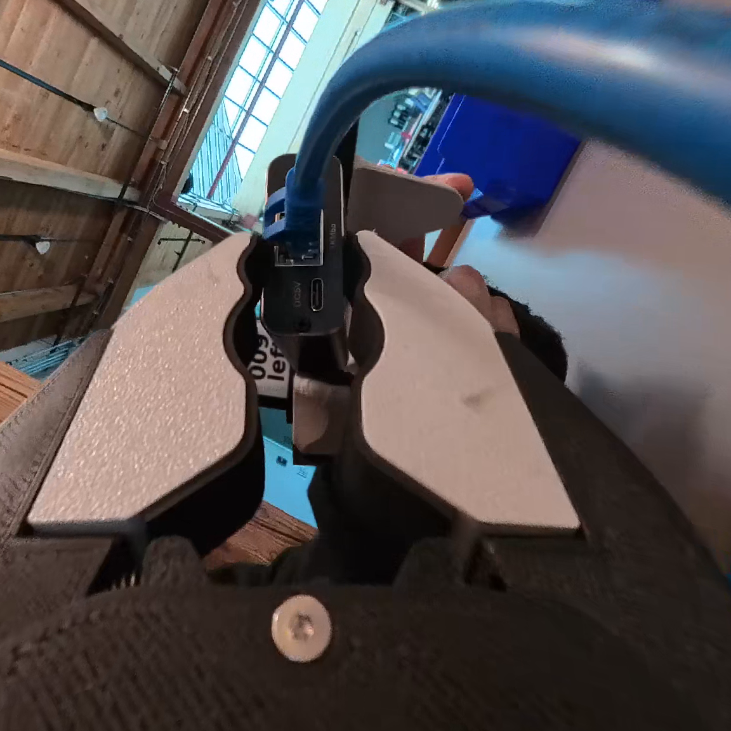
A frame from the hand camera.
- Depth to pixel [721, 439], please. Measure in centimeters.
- It's roughly 18.3 cm from the lens.
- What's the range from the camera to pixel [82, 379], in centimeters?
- I'd say 8.0 cm.
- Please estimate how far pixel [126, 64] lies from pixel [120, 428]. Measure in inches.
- Somewhere around 207.7 in.
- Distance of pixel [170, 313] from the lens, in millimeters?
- Looks like 94 mm.
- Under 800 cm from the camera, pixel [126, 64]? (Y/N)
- Y.
